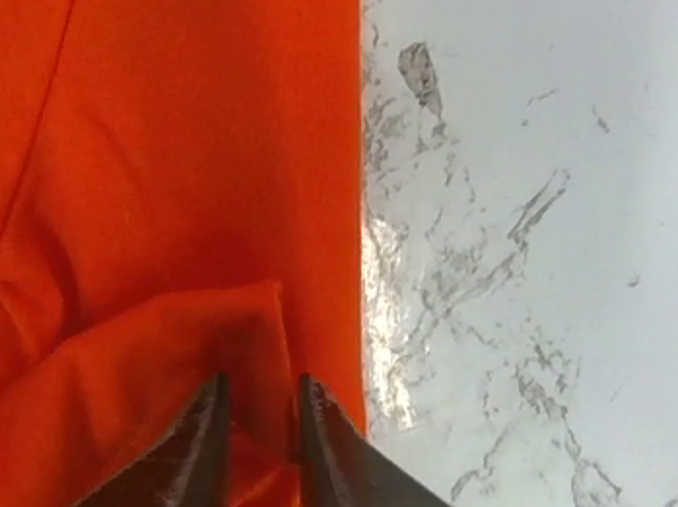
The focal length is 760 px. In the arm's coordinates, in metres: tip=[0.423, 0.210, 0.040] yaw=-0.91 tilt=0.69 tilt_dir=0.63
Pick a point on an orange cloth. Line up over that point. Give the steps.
Orange cloth: pixel (6, 94)
Spot straight below the gripper: (262, 391)
Gap right in the picture ≈ -0.049 m
Gap up in the picture ≈ 0.058 m
Picture right, in the arm's axes = (cos(yaw), sin(yaw)) = (cos(-0.91), sin(-0.91)) = (0.614, -0.790)
Picture up, in the arm's axes = (-sin(yaw), cos(yaw)) = (0.790, 0.614)
Move = gap right × picture right + gap up × picture up = -0.049 × (0.614, -0.790) + 0.058 × (0.790, 0.614) = (0.016, 0.074) m
New position = tip + move = (0.423, 0.210) + (0.016, 0.074) = (0.439, 0.284) m
Distance to move = √(0.016² + 0.074²) = 0.076 m
Lined up to begin with (within 0.02 m)? 0.076 ≥ 0.02, so no
